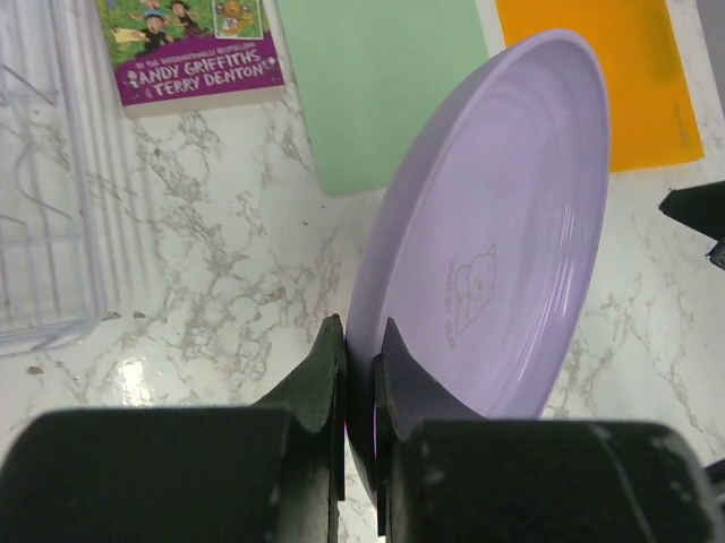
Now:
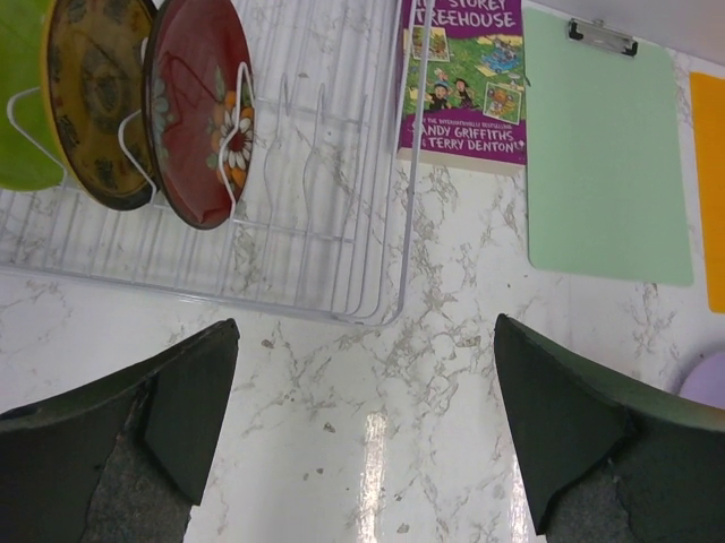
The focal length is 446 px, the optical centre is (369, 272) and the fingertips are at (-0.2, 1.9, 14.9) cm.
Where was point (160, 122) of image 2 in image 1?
out of view
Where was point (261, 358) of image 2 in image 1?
[31, 387]
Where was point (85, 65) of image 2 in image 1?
out of view
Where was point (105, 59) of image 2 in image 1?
out of view
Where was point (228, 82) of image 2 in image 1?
out of view
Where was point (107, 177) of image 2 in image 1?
out of view
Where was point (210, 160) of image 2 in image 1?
out of view
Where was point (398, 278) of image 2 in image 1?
[171, 254]
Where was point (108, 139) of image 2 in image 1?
out of view
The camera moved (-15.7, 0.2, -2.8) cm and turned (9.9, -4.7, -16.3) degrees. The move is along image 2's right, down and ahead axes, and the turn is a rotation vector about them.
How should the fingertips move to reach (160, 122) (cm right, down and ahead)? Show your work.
In image 1: out of view, so can't triangulate
Estimated depth ≈ 24.9 cm
Right of the camera ≈ -11.8 cm
Down from the camera ≈ -8.5 cm
From the fingertips = (right, down, depth) - fingertips = (-11.8, -8.5, 24.9) - (-0.2, 1.9, 14.9) = (-11.6, -10.4, 10.0) cm
Between the fingers? no
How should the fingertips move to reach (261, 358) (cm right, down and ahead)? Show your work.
In image 1: (31, 387)
Lens distortion: small
With the camera's turn undone = (31, 387) rotated by (-9.9, 4.7, 16.3) degrees = (44, 368)
Parallax in x = 44 - 261 = -217 px
Pixels from centre = 44 - 369 = -325 px
Depth = (focal length × move right - pixels from centre × move ahead) / parallax = (446 × (-15.7) - (-325) × (-2.8)) / (-217) = (-7002.2 - 910) / (-217) = -7912.2 / (-217) = 36.5 cm
Right of the camera = (x - centre x) × depth / focal length = (261 - 369) × 36.5 / 446 = -8.8 cm
Down from the camera = (y - centre y) × depth / focal length = (358 - 272) × 36.5 / 446 = 7.0 cm
From the fingertips = (right, down, depth) - fingertips = (-8.8, 7.0, 36.5) - (-0.2, 1.9, 14.9) = (-8.6, 5.1, 21.6) cm
Between the fingers? no
